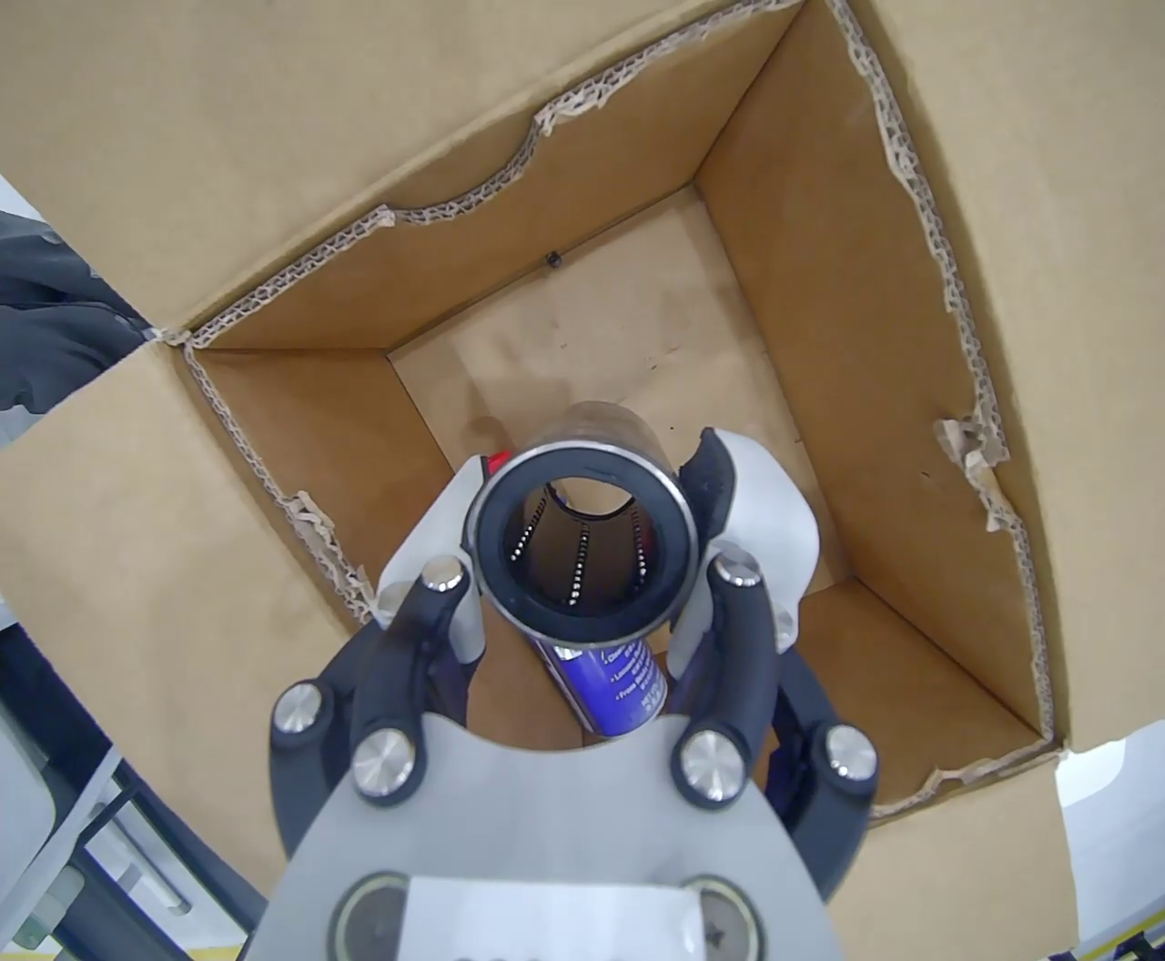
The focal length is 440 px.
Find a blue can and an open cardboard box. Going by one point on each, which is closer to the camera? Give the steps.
Blue can: at (607, 682), depth ≈ 26.5 cm
Open cardboard box: at (817, 365), depth ≈ 22.3 cm
Comparison: 22.3 < 26.5
Answer: open cardboard box
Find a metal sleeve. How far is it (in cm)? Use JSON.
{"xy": [584, 618], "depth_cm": 9.8}
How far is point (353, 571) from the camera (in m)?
0.164
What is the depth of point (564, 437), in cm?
9.7
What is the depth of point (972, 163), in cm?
10.8
